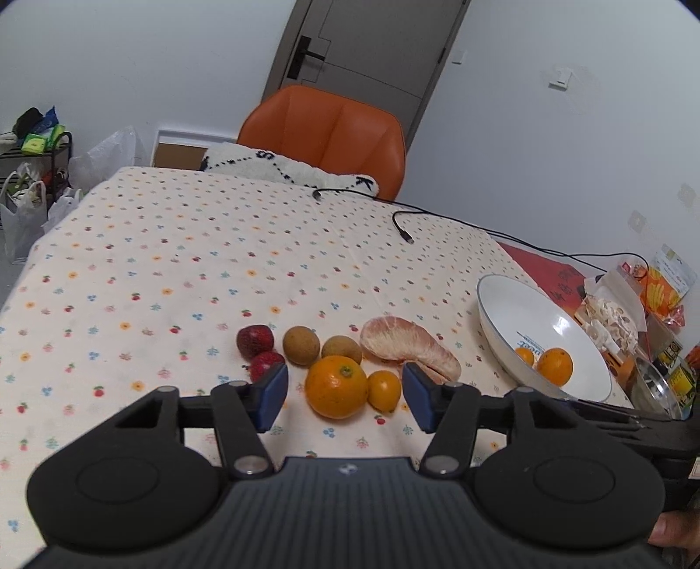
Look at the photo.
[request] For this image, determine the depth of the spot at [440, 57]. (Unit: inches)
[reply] About 55 inches from the camera.
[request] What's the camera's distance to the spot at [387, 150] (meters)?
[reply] That's 0.82 meters.
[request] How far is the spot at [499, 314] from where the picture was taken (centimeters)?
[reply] I'd say 35 centimeters.
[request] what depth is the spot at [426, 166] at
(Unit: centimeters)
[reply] Depth: 158 centimeters.
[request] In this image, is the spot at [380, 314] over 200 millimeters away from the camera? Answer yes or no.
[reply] yes
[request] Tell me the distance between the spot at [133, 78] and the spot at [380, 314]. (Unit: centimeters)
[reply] That's roughly 164 centimeters.
